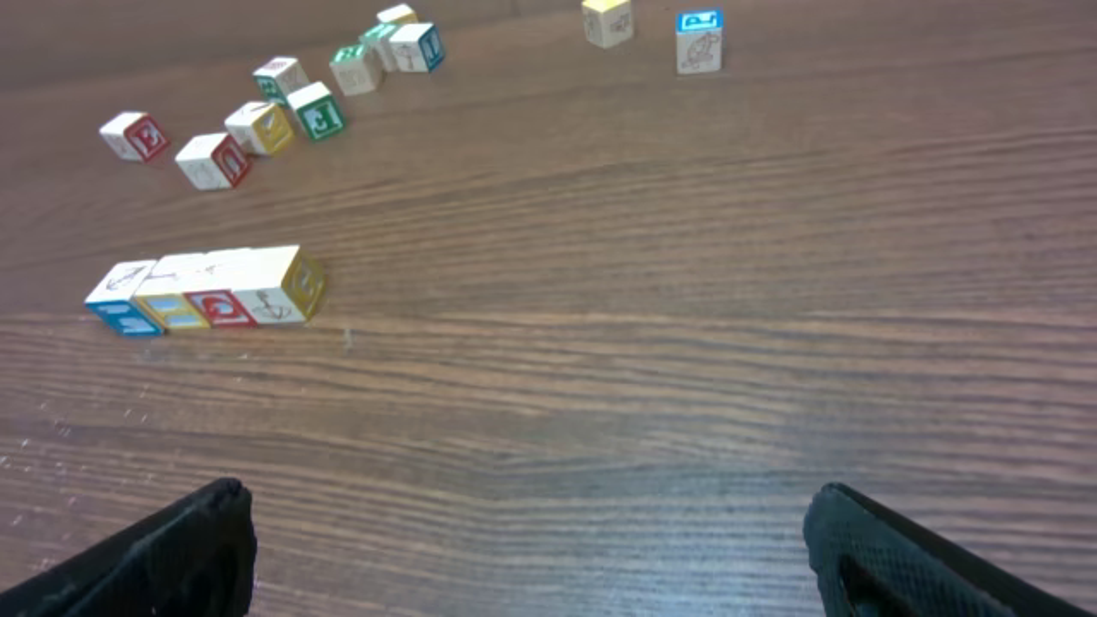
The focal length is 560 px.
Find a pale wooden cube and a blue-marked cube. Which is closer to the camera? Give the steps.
Pale wooden cube: pixel (698, 31), depth ≈ 36.7 cm
Blue-marked cube: pixel (108, 302), depth ≈ 29.7 cm
Compare the depths: 29.7 < 36.7
Closer to the camera: blue-marked cube
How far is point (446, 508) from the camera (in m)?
0.211
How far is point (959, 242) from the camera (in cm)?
24.6
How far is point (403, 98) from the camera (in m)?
0.456
